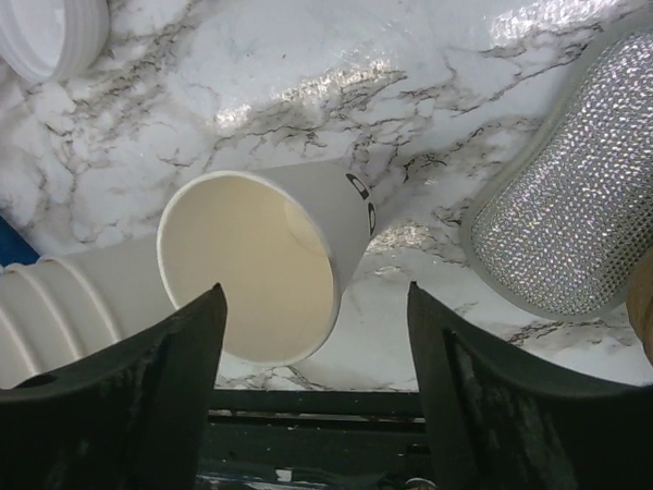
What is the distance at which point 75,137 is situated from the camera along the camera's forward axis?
335 millimetres

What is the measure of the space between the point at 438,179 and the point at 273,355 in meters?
0.136

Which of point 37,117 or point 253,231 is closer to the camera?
point 253,231

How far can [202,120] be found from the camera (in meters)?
0.289

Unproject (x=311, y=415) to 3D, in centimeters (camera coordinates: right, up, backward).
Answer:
(-1.2, -13.9, -34.9)

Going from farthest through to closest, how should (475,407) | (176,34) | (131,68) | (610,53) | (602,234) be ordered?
1. (131,68)
2. (176,34)
3. (602,234)
4. (610,53)
5. (475,407)

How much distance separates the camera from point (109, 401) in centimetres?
7.2

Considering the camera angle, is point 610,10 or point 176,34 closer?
point 610,10

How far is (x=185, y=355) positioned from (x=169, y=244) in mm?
95

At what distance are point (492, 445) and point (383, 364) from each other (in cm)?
23.8

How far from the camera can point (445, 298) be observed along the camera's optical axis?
0.269m

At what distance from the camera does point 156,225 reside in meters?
0.335

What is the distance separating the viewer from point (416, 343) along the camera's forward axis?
0.442 feet

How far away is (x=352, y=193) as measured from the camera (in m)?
0.227

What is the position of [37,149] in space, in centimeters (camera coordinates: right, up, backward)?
(-24.0, 7.9, -35.4)

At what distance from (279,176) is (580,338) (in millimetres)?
201

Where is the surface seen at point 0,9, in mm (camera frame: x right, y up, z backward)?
(-226, 163, -295)

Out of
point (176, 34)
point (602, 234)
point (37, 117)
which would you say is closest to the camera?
point (602, 234)

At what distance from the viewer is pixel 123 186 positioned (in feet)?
1.094

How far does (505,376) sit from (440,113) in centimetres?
19.0

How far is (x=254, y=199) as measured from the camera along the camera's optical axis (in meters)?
0.239

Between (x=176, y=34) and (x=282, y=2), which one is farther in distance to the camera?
(x=176, y=34)

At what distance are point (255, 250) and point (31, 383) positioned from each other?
6.96 inches
